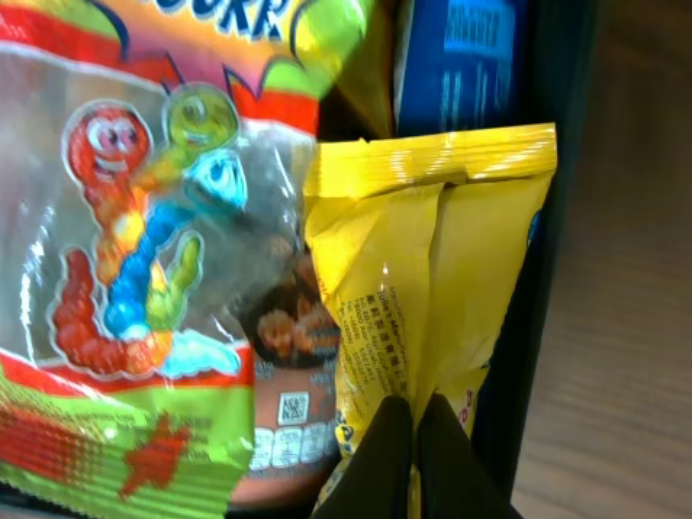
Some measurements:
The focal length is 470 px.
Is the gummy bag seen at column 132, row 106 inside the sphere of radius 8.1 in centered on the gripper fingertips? Yes.
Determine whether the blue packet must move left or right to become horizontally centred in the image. left
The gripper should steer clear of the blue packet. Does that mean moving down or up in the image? down
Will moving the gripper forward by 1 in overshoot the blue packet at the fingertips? No.
